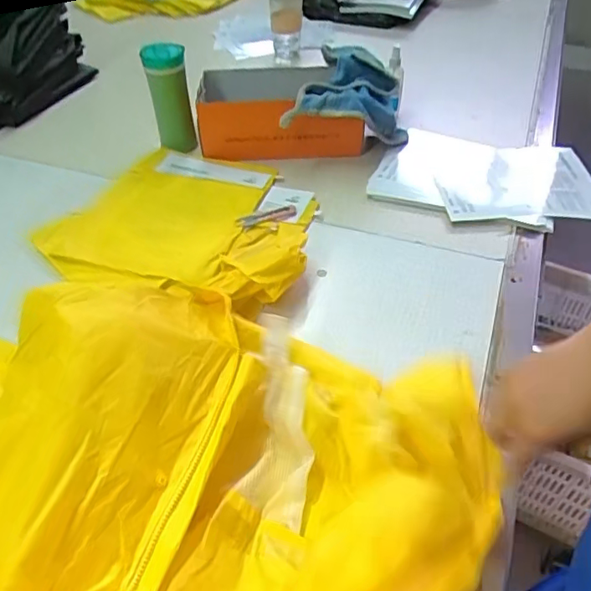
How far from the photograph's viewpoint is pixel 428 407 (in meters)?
0.50

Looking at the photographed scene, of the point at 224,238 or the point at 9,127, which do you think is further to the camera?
the point at 9,127

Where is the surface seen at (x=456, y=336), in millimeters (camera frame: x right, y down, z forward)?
(211, 54, 695)

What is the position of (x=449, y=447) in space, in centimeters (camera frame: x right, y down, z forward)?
(14.4, 14.2, 49.7)

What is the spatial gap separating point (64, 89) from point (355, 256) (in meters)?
0.81

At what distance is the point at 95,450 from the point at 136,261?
394 millimetres

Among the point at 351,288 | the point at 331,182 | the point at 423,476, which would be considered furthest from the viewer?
the point at 331,182

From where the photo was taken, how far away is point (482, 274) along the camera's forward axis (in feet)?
2.61

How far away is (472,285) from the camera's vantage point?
78.3cm

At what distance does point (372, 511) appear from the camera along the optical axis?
0.41 metres

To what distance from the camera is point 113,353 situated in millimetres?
477

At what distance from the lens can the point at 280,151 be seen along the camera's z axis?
0.99m

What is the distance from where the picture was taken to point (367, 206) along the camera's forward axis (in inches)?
35.23

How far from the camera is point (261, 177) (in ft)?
3.04

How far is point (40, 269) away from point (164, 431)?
1.421 ft

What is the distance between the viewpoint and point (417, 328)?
69.1cm

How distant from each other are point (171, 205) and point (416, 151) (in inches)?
20.60

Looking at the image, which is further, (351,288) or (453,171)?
(453,171)

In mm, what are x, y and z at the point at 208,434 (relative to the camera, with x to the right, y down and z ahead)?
(-86, 137, 521)

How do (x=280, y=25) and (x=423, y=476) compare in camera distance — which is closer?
(x=423, y=476)

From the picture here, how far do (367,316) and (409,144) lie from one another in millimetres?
501

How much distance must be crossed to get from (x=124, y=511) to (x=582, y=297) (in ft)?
4.81

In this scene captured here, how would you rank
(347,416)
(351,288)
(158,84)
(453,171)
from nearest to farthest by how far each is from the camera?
(347,416) < (351,288) < (158,84) < (453,171)
